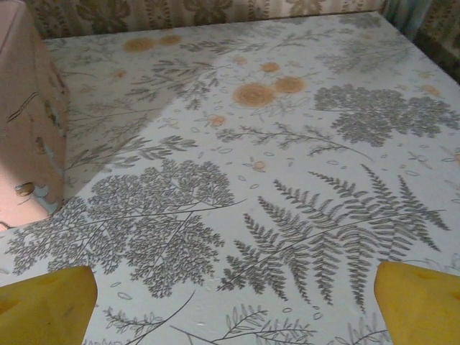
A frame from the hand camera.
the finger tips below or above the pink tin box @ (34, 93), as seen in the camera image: below
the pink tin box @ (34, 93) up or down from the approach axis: up
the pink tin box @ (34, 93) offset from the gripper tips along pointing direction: 0.14 metres
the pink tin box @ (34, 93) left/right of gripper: left
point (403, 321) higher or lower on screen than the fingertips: lower
